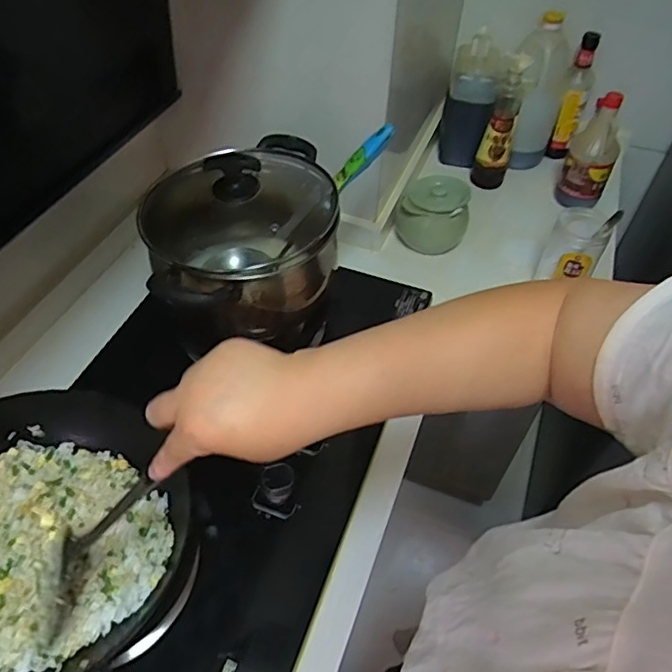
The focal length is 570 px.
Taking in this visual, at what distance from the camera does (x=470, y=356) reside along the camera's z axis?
37.3 cm

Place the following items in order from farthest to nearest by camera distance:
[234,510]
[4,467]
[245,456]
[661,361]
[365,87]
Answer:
[365,87]
[234,510]
[4,467]
[245,456]
[661,361]

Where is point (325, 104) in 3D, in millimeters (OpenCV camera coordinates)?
(-18, -397, 980)

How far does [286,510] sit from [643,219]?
1.073 metres

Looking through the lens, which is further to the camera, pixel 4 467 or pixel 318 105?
pixel 318 105

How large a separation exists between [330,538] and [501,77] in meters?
0.827

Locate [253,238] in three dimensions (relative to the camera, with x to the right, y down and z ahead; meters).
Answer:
(-0.128, -0.150, 0.882)

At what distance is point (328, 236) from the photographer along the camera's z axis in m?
0.721

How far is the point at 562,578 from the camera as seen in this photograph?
27.8 centimetres

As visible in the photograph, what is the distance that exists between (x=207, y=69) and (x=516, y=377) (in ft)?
2.745

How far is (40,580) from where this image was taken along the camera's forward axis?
1.757 feet

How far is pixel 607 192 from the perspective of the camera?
104.2 cm

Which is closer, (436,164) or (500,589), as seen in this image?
(500,589)

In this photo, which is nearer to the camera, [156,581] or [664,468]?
[664,468]

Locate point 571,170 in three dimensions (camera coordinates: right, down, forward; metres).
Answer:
(0.428, -0.300, 1.037)

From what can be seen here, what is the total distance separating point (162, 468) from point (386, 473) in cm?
31.6

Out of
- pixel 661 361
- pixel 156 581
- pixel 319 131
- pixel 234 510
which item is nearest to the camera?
pixel 661 361

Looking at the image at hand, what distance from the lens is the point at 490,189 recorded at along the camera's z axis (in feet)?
3.803

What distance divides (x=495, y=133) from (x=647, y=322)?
82.8cm

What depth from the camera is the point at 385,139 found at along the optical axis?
691mm

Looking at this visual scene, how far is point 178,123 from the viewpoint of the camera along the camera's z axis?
1070mm

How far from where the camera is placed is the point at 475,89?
1.046 m

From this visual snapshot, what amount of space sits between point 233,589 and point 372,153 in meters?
0.547
